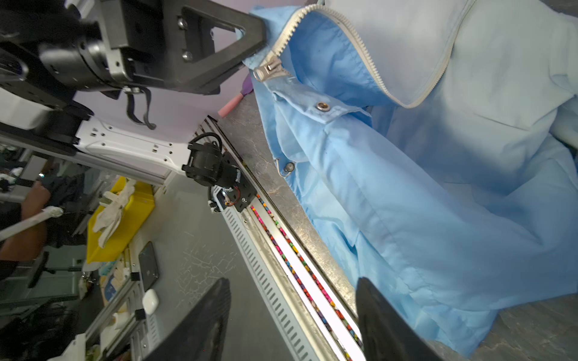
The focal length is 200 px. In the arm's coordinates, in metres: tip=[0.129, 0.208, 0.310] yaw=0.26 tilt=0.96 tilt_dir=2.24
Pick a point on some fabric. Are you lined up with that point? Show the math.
Fabric: at (436, 192)
Spot straight below the gripper: (381, 269)
Gap right in the picture ≈ 0.077 m
Gap up in the picture ≈ 0.055 m
Picture right, in the arm's axes = (cos(yaw), sin(yaw)) = (cos(0.26), sin(0.26)) = (0.966, 0.257)
Picture up, in the arm's axes = (-sin(yaw), cos(yaw)) = (-0.257, 0.966)
Move = gap right * picture right + gap up * picture up = 0.077 * (0.966, 0.257) + 0.055 * (-0.257, 0.966) = (0.060, 0.073) m
Goal = tip + move = (0.129, 0.208) + (0.060, 0.073) = (0.189, 0.281) m
Distance to move = sqrt(0.060^2 + 0.073^2) = 0.094 m
Lined up (within 0.02 m)? 0.094 >= 0.02, so no
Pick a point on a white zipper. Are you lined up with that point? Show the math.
White zipper: at (271, 59)
Spot straight below the gripper: (381, 269)
Gap right in the picture ≈ -0.018 m
Gap up in the picture ≈ 0.154 m
Picture right, in the arm's axes = (cos(yaw), sin(yaw)) = (cos(0.26), sin(0.26)) = (0.966, 0.257)
Picture up, in the arm's axes = (-sin(yaw), cos(yaw)) = (-0.257, 0.966)
Move = gap right * picture right + gap up * picture up = -0.018 * (0.966, 0.257) + 0.154 * (-0.257, 0.966) = (-0.057, 0.144) m
Goal = tip + move = (0.129, 0.208) + (-0.057, 0.144) = (0.072, 0.352) m
Distance to move = sqrt((-0.057)^2 + 0.144^2) = 0.155 m
Lined up (within 0.02 m)? 0.155 >= 0.02, so no
